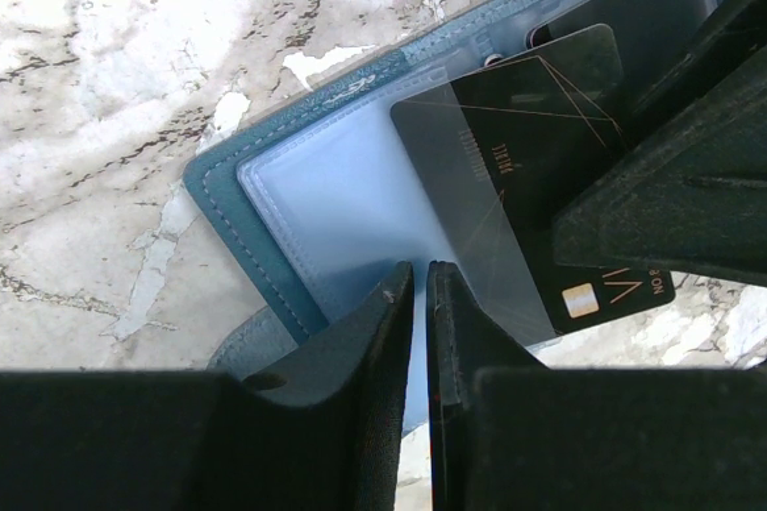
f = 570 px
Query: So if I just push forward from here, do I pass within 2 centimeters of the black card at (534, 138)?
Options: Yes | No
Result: No
